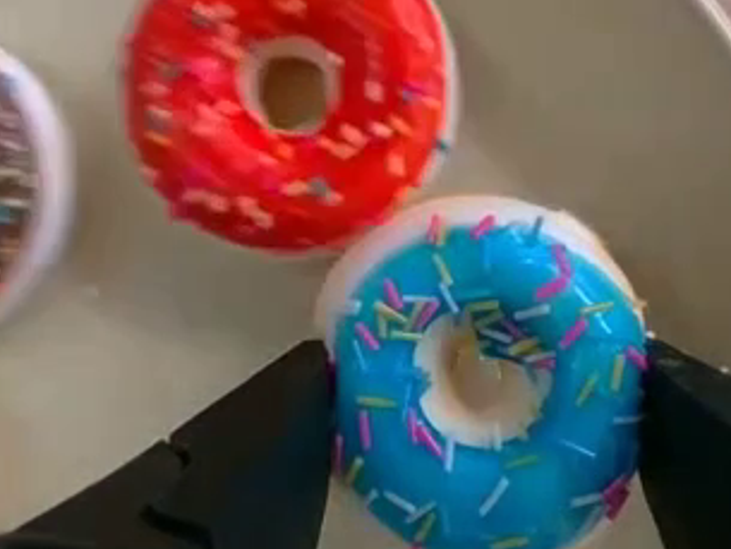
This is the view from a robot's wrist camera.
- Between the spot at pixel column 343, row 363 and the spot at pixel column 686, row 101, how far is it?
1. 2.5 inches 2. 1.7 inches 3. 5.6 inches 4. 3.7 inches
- 1
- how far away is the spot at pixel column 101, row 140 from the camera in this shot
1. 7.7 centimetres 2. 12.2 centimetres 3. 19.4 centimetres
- 2
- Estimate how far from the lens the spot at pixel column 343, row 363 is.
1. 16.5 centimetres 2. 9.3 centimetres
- 2
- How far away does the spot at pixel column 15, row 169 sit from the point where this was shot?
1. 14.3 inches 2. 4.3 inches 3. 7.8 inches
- 2
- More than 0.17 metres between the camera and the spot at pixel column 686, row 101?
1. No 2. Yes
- 1
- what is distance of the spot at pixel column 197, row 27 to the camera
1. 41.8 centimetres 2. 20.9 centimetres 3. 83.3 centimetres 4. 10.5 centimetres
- 4
